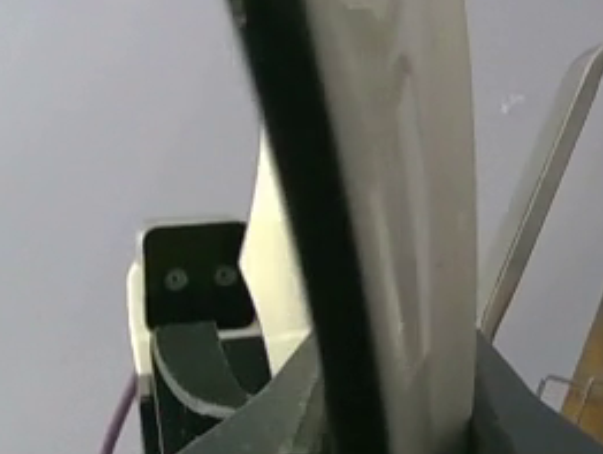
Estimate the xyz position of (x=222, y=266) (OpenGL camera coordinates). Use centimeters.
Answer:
(-2.9, -1.5, -34.3)

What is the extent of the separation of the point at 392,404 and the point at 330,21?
0.04 metres

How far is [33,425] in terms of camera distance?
0.83 meters

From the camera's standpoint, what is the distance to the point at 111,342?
0.83 metres

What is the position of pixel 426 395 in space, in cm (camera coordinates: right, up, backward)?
(1.3, -1.7, -9.1)

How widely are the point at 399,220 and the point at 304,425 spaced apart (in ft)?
0.10

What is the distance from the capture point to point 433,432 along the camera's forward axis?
0.09 meters

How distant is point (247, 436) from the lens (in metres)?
0.10

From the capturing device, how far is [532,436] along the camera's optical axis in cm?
9.2

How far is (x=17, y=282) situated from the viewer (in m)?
0.81

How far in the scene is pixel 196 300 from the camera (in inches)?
13.25

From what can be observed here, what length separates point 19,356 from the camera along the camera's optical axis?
2.691 feet

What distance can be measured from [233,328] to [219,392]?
67 millimetres

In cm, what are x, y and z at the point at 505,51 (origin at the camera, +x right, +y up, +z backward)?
(19.4, 16.6, -84.2)

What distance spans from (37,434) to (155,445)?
1.859 ft

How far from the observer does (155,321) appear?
0.33m
